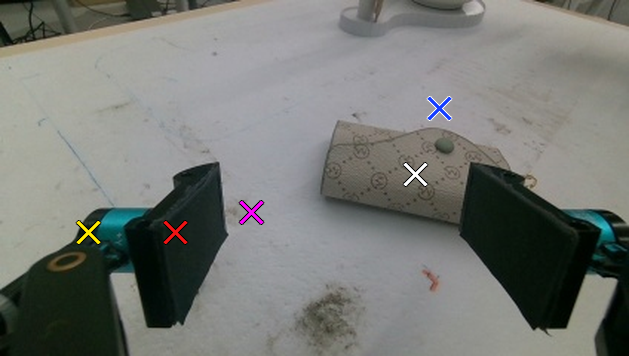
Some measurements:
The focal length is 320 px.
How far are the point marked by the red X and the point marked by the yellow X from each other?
2.3cm
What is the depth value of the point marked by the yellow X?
7.6cm
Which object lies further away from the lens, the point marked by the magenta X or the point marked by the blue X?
the point marked by the blue X
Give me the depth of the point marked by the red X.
7.3cm
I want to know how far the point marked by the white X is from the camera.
17.0cm
